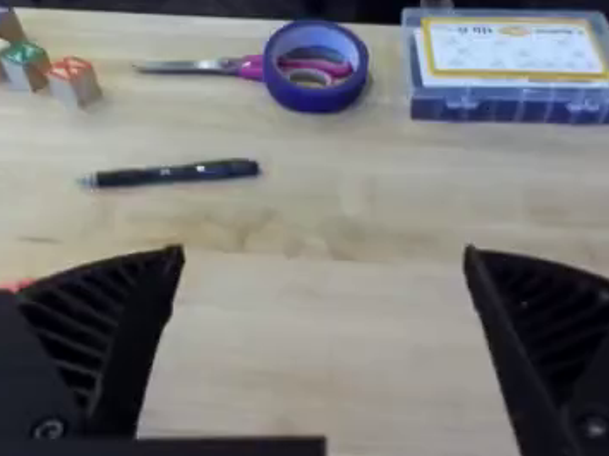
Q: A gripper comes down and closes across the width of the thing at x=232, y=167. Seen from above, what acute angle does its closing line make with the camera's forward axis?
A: 6°
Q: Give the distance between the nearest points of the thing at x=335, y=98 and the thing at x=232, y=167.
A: 7.4 cm
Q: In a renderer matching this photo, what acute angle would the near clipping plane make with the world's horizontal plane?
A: 40°
